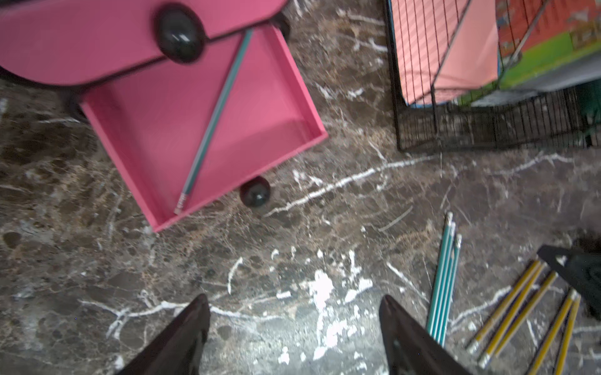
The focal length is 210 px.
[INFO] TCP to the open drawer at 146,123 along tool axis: 141 millimetres
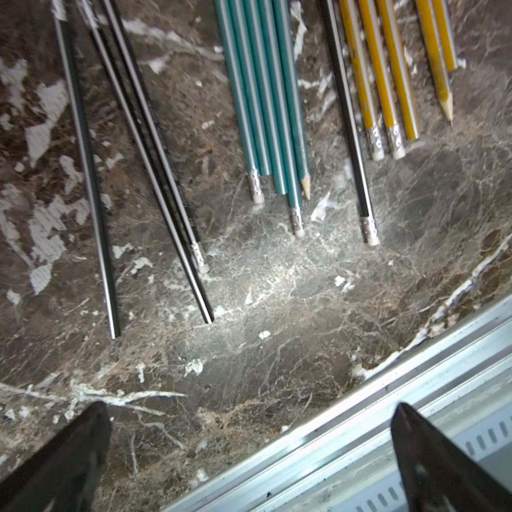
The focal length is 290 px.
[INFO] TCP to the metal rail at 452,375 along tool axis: 107 millimetres
